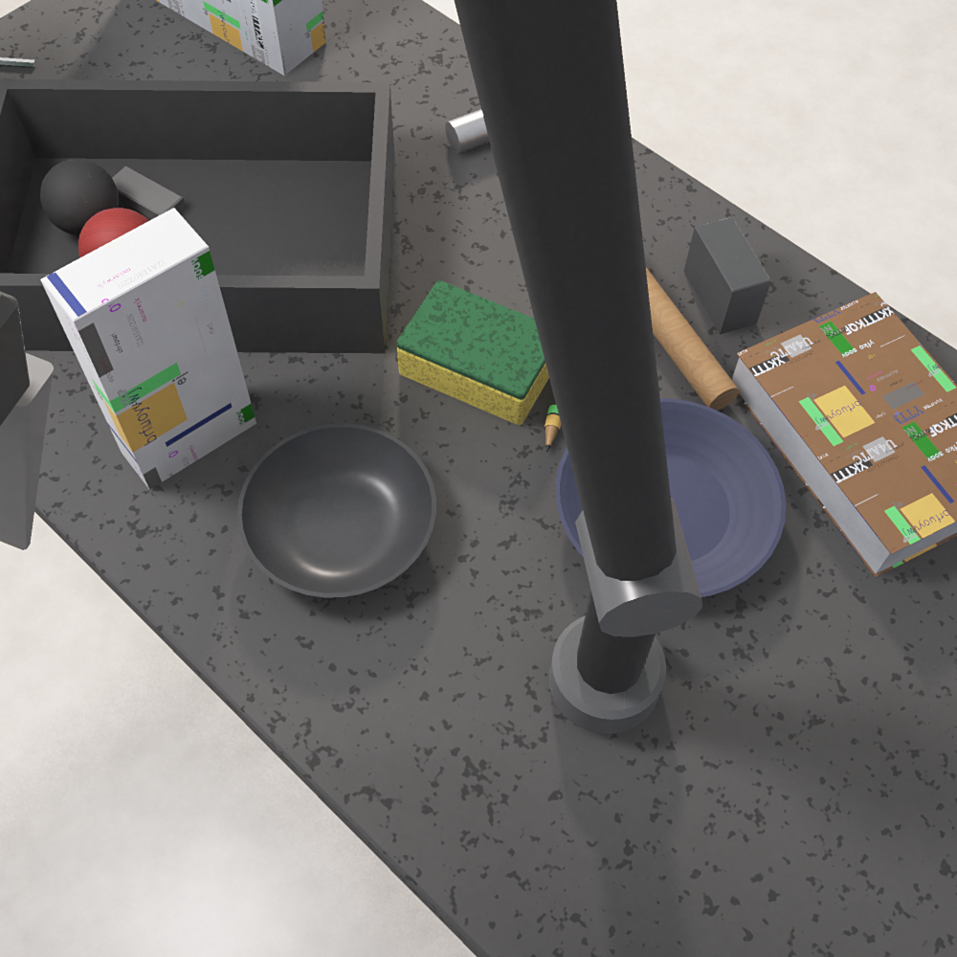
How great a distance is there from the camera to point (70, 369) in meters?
0.88

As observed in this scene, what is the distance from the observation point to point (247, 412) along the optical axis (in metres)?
0.84

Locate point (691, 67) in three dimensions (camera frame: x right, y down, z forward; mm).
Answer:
(352, -679, 2001)

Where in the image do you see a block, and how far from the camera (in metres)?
(145, 194), 0.944 metres

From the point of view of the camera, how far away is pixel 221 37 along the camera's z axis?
1056 millimetres

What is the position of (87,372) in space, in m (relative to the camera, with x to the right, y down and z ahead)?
(-0.241, -0.065, 0.746)

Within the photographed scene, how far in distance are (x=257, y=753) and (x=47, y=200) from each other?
74.0 centimetres

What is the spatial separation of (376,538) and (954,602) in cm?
38.3

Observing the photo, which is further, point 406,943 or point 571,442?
point 406,943

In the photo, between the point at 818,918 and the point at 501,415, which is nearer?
the point at 818,918

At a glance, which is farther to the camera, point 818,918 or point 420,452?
point 420,452

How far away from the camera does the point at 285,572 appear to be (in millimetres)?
784

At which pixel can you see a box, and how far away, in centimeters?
(155,344), 72.7 centimeters

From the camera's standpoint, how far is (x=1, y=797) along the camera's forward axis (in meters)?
1.38

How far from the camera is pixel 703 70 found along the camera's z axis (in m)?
2.00

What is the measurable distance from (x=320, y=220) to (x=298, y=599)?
0.32 metres

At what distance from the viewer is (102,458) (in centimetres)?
84.3

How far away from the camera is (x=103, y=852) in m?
1.35

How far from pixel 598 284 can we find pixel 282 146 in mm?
652
